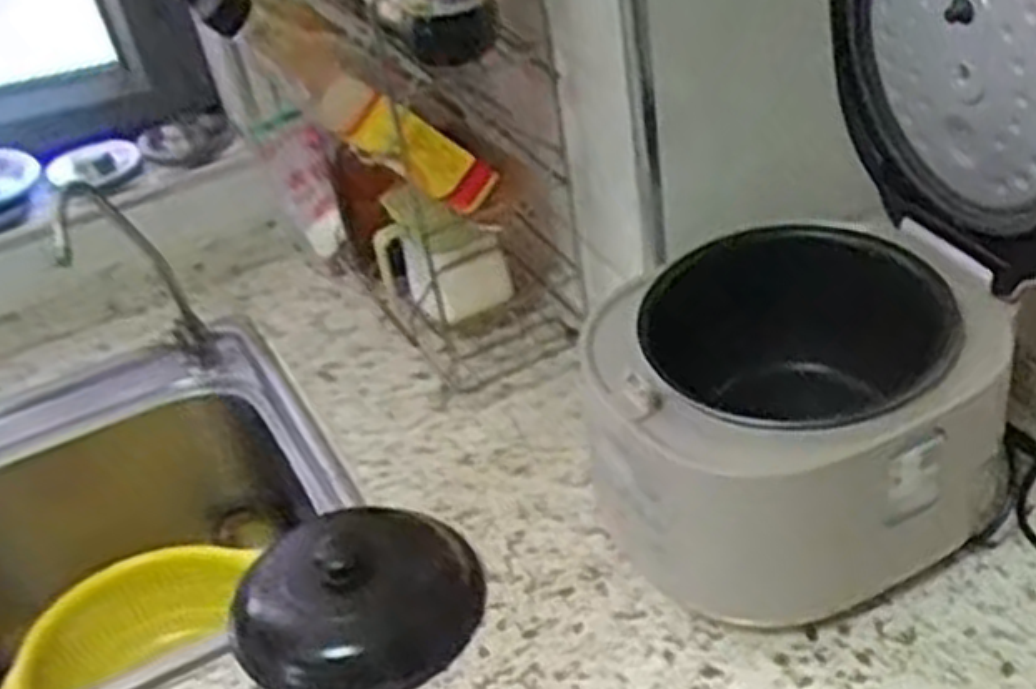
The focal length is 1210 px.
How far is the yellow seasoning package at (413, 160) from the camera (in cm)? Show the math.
Edge pixels: (358, 118), (489, 200)
Physical span ≈ 11.1 cm
Span in pixels = √((489 - 358)² + (200 - 118)²) = 155 px
Distance from the camera = focal length × physical span / span in pixels = 1210 × 11.1 / 155 = 86.7 cm
